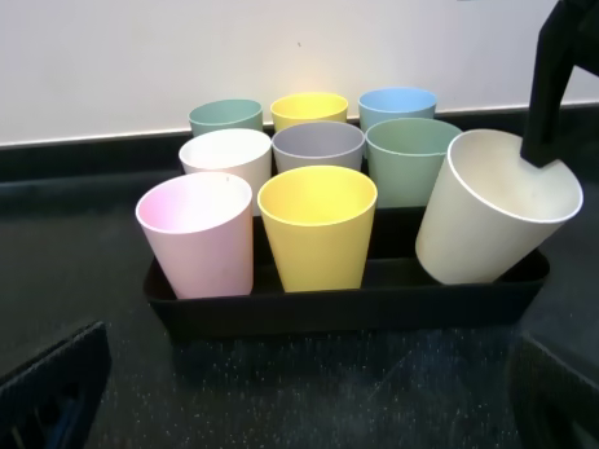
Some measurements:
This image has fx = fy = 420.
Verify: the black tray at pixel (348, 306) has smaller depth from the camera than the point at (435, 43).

yes

